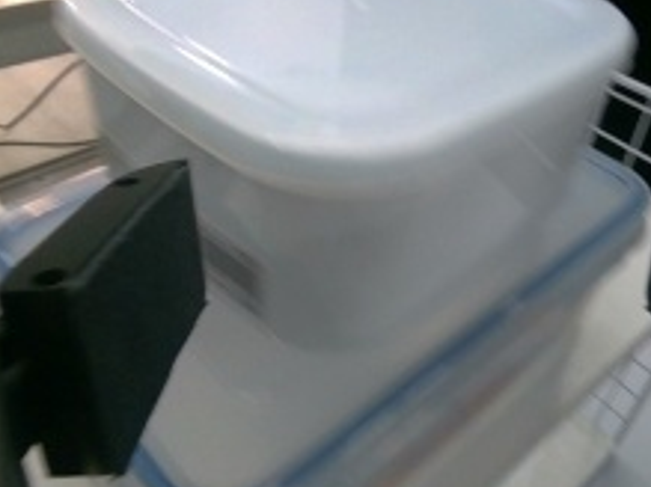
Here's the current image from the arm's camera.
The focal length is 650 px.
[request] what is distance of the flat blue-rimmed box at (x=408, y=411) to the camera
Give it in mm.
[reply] 158 mm
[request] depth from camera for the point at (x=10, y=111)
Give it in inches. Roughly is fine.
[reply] 73 in
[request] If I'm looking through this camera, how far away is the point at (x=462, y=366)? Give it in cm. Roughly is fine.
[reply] 17 cm
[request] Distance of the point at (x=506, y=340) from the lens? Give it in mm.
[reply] 180 mm
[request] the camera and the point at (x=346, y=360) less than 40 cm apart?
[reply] Yes
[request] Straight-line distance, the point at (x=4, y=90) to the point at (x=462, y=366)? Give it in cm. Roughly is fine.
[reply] 206 cm
